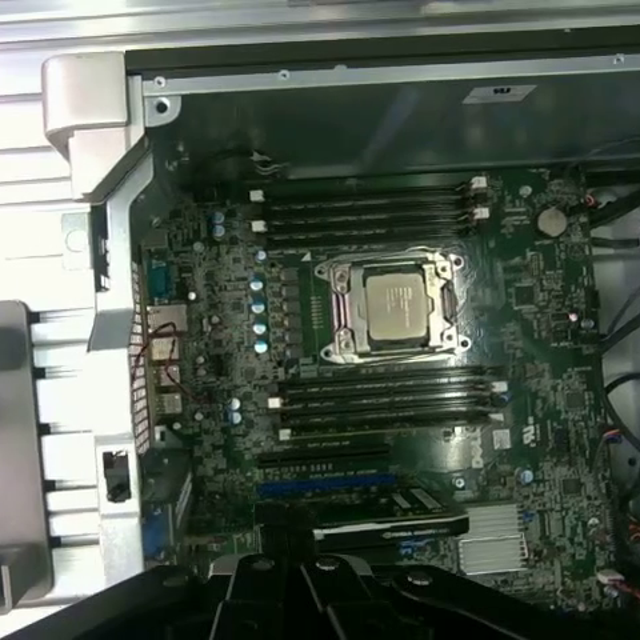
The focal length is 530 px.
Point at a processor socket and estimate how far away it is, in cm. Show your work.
Pixel: (394, 303)
Opposite edges: (332, 310), (454, 302)
Apparent span = sqrt((454 - 332)^2 + (310 - 302)^2) = 122 px
Real span: about 8.3 cm
Depth = focal length * real span / apparent span = 530 * 8.3 / 122 = 36.1 cm
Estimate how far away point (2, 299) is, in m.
0.373
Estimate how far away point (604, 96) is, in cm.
24.5
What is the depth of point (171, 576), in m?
0.112
